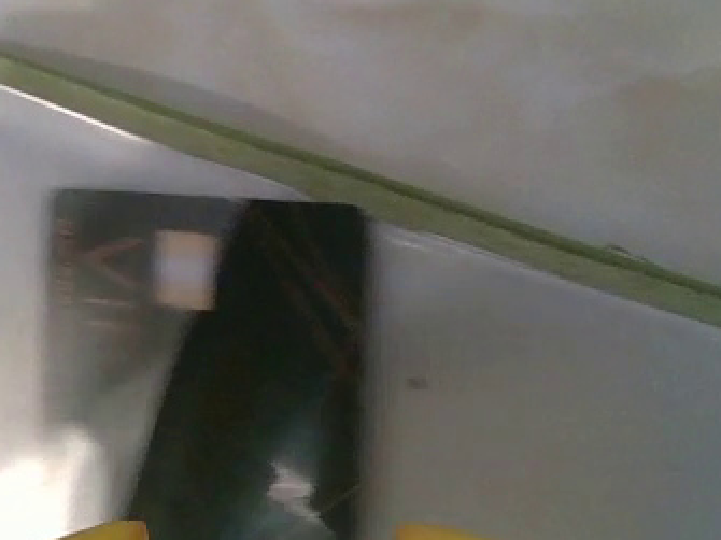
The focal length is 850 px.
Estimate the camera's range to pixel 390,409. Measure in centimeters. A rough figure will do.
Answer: approx. 12 centimeters
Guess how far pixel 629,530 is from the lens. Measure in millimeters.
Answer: approx. 116 millimeters
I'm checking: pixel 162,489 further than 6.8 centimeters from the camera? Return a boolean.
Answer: true
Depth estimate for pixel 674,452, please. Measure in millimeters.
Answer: approx. 115 millimeters
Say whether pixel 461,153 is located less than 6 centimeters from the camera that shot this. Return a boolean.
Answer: false
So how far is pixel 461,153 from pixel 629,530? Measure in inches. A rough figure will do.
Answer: approx. 2 inches
